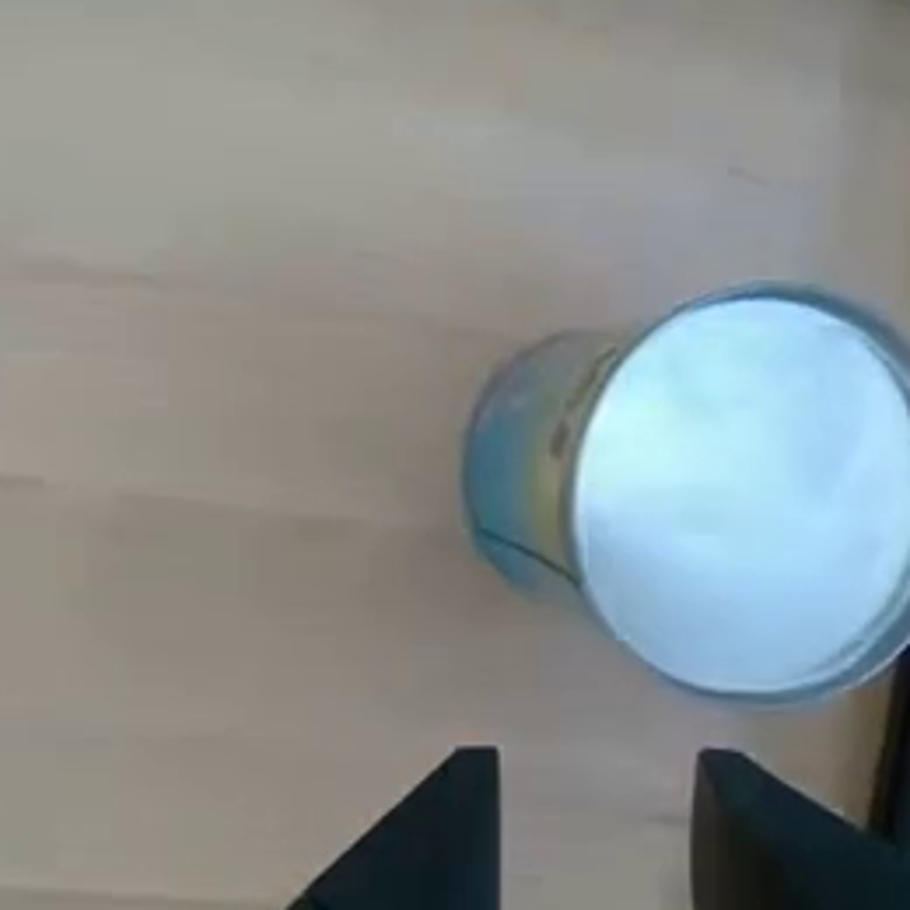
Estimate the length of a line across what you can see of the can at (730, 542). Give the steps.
Actual size: about 6.5 cm
Edge pixels: (671, 311), (771, 701)
Size in the image = sqrt((771 - 671)^2 + (701 - 311)^2) = 403 px
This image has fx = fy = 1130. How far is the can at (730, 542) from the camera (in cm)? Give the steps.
Depth = focal length * actual size / size in the image = 1130 * 6.5 / 403 = 18.2 cm
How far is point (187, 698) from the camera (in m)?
0.264
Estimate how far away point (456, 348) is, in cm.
26.5
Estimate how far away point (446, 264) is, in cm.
26.2
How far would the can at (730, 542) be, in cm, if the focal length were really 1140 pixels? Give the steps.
Depth = focal length * actual size / size in the image = 1140 * 6.5 / 403 = 18.4 cm
